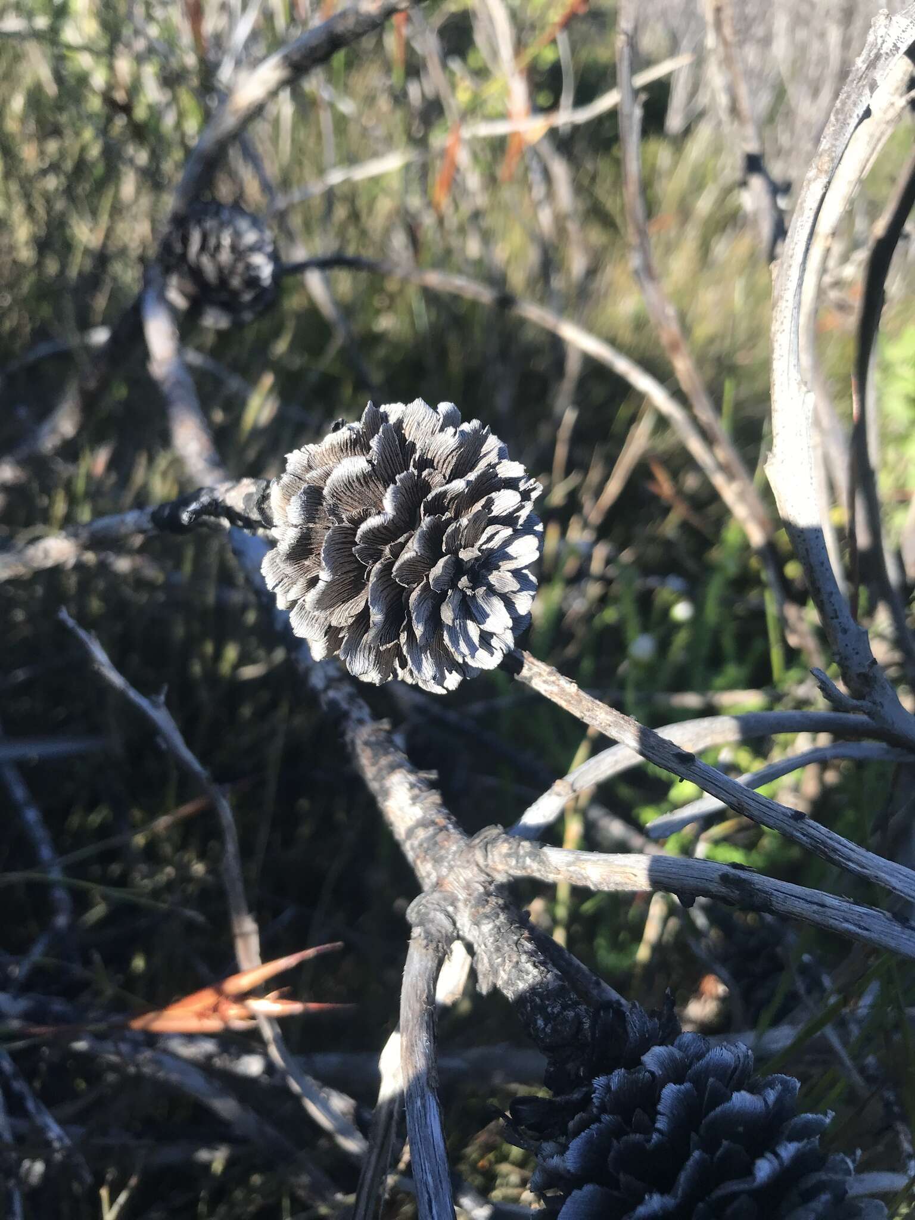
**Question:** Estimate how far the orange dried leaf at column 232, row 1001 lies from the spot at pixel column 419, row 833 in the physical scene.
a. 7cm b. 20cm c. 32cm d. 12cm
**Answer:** a.

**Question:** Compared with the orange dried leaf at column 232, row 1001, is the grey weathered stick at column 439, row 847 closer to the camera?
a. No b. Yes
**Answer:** b.

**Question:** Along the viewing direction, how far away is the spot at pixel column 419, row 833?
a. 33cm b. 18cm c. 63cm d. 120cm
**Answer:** b.

